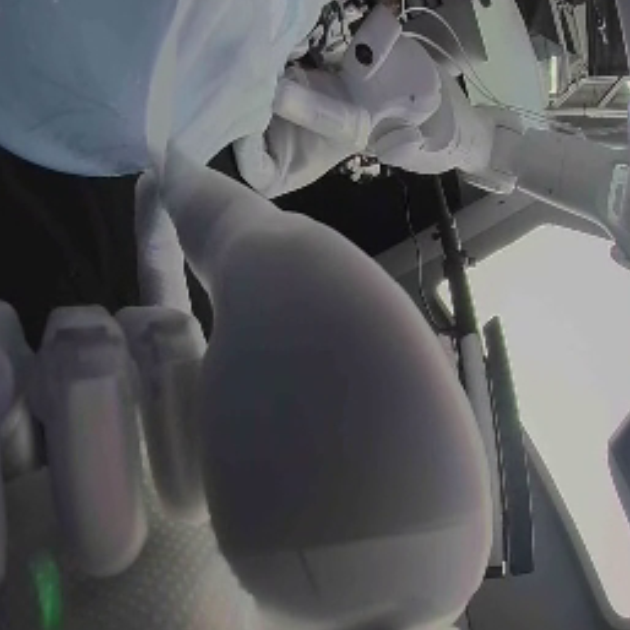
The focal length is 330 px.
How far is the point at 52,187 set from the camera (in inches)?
24.22

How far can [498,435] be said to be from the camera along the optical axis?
21.24 inches

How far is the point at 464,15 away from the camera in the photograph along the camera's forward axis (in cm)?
112.9

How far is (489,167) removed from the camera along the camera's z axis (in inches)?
18.08

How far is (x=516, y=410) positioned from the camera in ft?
1.718

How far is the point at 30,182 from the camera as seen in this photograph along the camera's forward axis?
541mm
